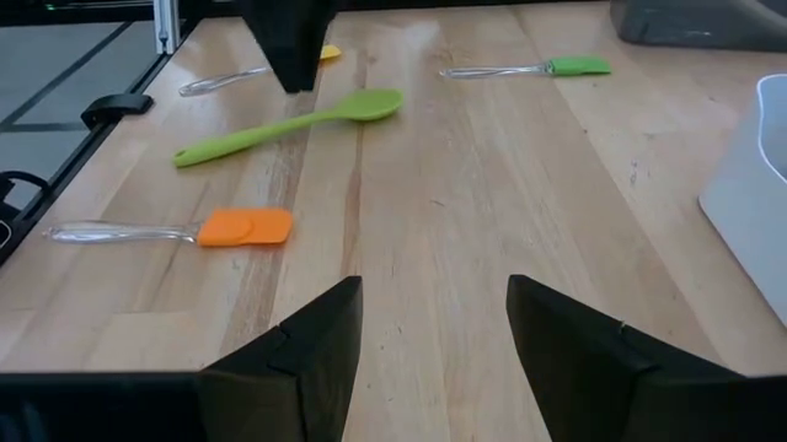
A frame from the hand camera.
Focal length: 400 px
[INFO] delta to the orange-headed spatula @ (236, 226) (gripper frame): Left by 0.117m / down by 0.038m / forward by 0.151m.
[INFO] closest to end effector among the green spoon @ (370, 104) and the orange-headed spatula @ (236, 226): The orange-headed spatula.
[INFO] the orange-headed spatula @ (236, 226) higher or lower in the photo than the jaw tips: Higher.
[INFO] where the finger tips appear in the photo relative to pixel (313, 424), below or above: Above.
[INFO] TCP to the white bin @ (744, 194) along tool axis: 0.124m.
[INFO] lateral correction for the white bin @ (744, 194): Right by 0.189m.
